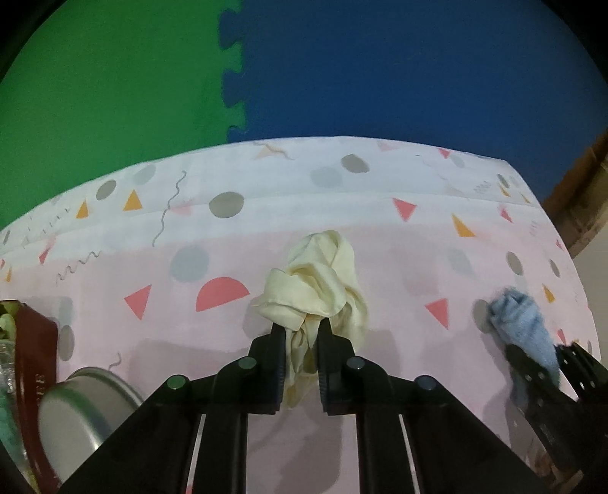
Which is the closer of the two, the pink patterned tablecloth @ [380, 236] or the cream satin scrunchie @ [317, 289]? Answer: cream satin scrunchie
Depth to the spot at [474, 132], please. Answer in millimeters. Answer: 277
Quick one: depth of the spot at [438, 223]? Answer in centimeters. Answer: 21
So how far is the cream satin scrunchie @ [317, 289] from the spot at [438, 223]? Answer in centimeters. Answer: 17
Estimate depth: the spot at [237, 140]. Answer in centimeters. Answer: 26
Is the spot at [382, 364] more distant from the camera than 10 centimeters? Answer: yes
